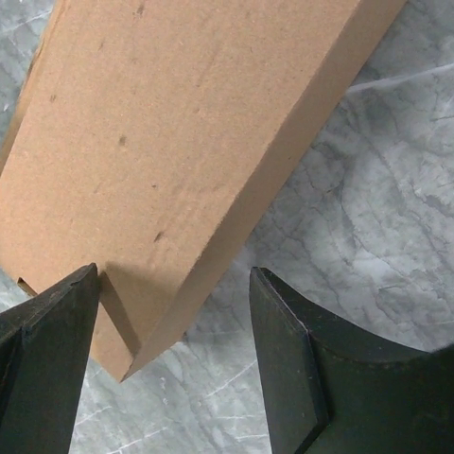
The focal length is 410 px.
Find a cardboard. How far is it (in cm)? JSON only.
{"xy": [182, 95], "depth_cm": 13.0}
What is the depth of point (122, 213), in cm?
14.4
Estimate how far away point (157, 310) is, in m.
0.142
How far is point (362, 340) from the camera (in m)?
0.078
